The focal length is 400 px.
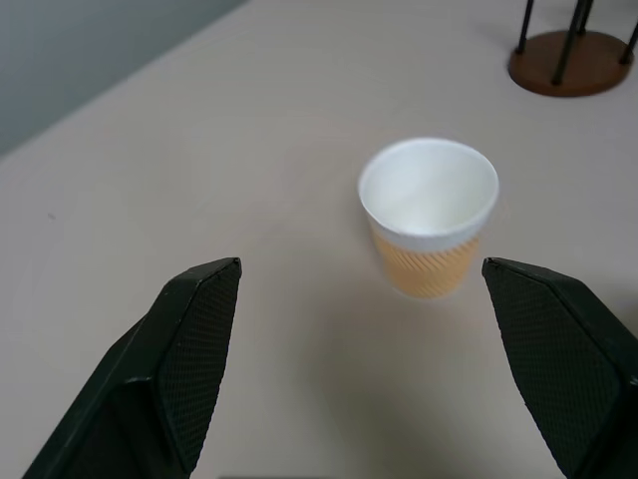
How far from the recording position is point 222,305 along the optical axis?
89 mm

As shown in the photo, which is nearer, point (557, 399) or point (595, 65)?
point (557, 399)

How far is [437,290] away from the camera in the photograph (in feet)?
0.817

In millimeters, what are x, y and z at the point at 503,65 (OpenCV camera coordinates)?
(184, -176, 388)

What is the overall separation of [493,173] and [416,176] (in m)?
0.047

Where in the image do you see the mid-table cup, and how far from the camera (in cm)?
[429,215], 23.8 cm

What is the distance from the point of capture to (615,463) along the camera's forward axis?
62mm

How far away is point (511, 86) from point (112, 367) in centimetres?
41.1

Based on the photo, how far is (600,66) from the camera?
350mm

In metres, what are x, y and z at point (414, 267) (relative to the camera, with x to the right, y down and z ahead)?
(0.054, 0.015, 0.226)

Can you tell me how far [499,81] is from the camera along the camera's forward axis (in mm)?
376

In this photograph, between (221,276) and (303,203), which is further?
(303,203)

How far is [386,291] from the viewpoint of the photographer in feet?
0.876

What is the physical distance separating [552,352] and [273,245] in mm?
251

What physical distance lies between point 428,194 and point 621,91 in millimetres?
242

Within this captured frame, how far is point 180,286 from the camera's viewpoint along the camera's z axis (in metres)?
0.076

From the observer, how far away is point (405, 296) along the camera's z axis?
0.262 metres

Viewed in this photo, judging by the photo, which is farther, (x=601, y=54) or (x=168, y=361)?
(x=601, y=54)
